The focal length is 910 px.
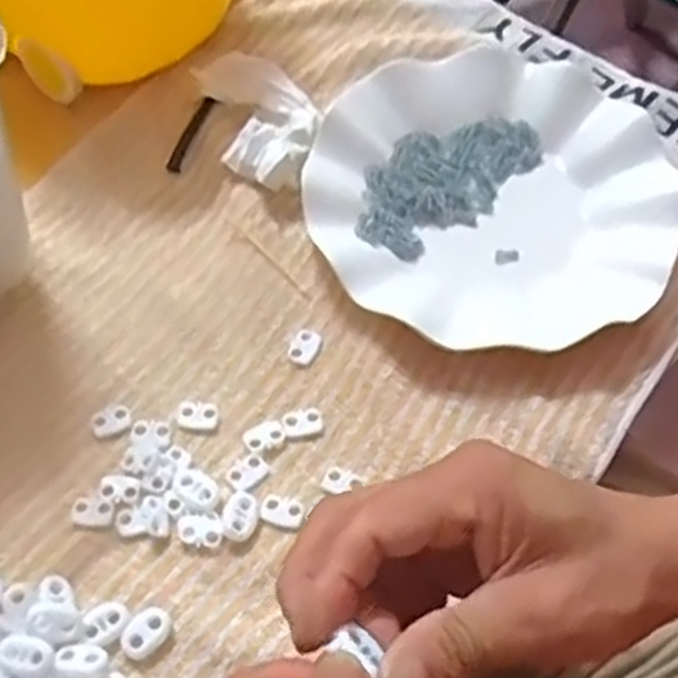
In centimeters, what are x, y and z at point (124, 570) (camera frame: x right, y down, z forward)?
(-9.2, 9.9, 38.4)

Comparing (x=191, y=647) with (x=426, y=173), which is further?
(x=426, y=173)

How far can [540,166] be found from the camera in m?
0.494

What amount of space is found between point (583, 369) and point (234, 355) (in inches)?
6.45

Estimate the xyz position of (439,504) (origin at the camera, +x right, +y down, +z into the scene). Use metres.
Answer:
(0.032, 0.052, 0.285)

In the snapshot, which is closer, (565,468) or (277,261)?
(565,468)

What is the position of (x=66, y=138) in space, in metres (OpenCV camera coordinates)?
(-0.158, -0.115, 0.538)

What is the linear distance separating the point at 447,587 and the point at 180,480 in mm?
128

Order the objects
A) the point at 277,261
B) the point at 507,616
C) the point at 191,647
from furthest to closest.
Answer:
the point at 277,261 → the point at 191,647 → the point at 507,616

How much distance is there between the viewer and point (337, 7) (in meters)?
0.551

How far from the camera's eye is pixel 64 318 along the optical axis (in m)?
0.447

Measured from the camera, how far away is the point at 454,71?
0.506 meters

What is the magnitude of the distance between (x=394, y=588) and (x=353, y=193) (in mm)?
213

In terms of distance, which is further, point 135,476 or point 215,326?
point 215,326

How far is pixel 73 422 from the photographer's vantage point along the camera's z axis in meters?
0.419

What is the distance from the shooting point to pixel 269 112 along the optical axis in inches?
19.53

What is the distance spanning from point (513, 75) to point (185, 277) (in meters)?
0.209

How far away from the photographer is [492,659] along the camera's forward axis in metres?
0.278

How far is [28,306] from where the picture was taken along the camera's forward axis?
1.463ft

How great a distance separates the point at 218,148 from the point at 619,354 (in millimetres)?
233

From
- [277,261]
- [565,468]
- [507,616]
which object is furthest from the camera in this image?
[277,261]

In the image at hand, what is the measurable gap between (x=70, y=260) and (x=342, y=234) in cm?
13.8

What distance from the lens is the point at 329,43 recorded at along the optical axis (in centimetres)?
54.5
